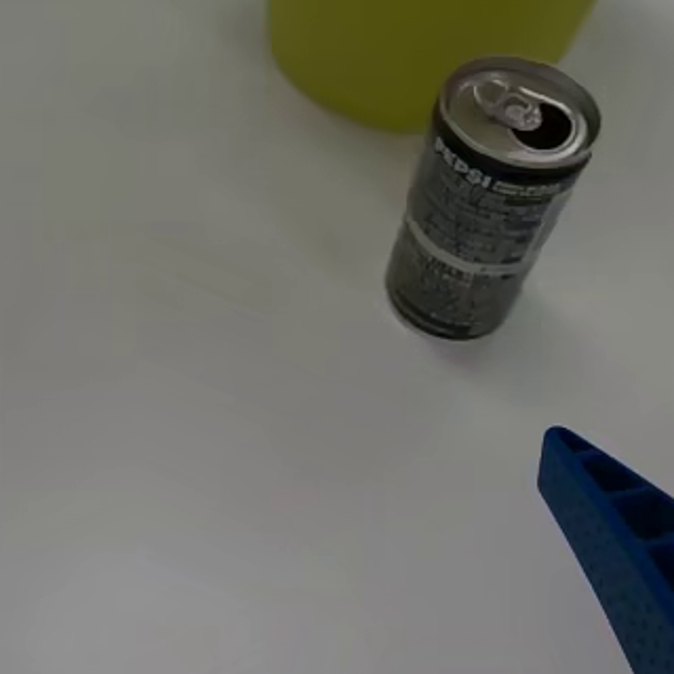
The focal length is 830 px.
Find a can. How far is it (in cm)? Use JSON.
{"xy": [500, 159], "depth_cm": 25.6}
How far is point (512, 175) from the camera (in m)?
0.257
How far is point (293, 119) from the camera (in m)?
0.413
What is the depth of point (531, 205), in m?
0.267
